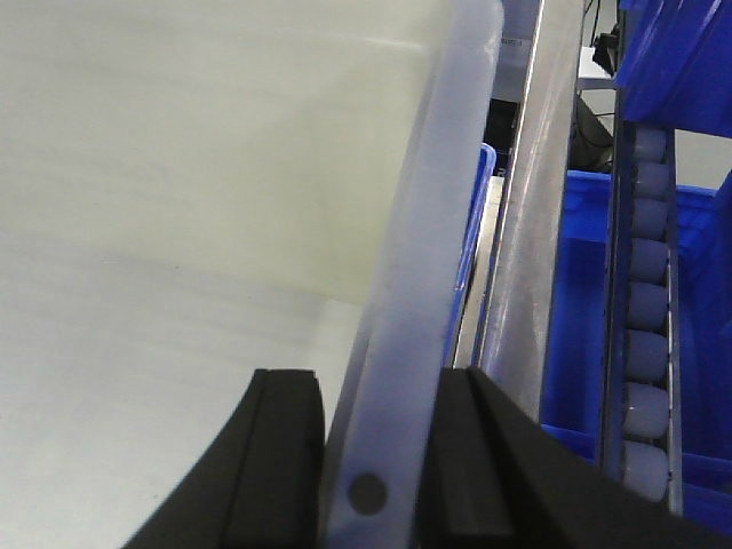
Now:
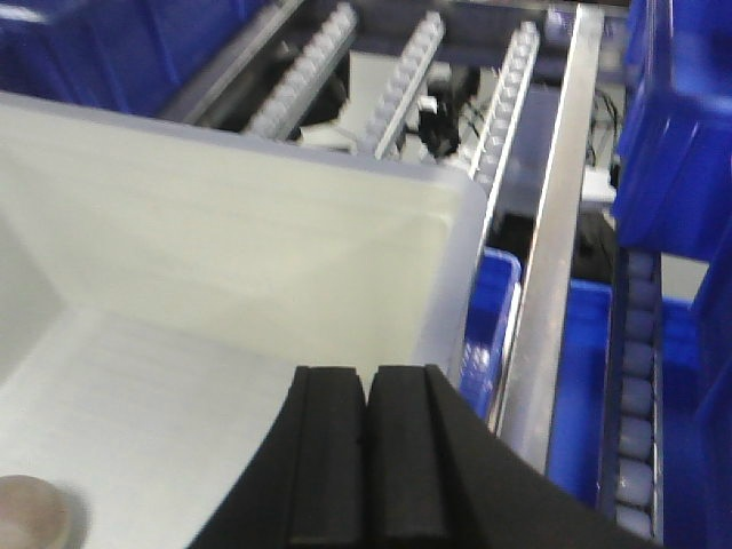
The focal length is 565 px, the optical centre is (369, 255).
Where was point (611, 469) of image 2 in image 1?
[617, 396]
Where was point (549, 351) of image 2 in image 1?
[545, 259]
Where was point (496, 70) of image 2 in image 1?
out of view
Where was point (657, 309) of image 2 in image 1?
[670, 197]
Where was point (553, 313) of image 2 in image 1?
[548, 210]
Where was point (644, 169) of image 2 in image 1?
[668, 15]
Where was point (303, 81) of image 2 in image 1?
out of view
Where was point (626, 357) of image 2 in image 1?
[634, 257]
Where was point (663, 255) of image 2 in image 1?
[678, 134]
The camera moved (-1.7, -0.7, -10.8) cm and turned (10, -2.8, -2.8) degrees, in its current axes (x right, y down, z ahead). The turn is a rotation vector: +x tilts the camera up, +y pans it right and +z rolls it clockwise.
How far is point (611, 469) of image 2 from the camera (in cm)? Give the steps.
Same point in image 1: (617, 396)
Lens distortion: small
With the camera's turn undone = (617, 396) rotated by (-10, 2.8, 2.8) degrees = (658, 526)
Parallax in y = 526 - 469 = 57 px
Pixels from centre = 526 - 255 = 271 px
Depth = (focal length * move down - pixels from centre * move ahead) / parallax = (565 * (-0.7) - 271 * (-10.8)) / 57 = (-395.5 - (-2926.8)) / 57 = 2531.3 / 57 = 44.4 cm
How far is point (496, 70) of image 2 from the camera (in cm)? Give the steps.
Same point in image 1: out of view, so can't triangulate
Depth by eye ~ 89.3 cm
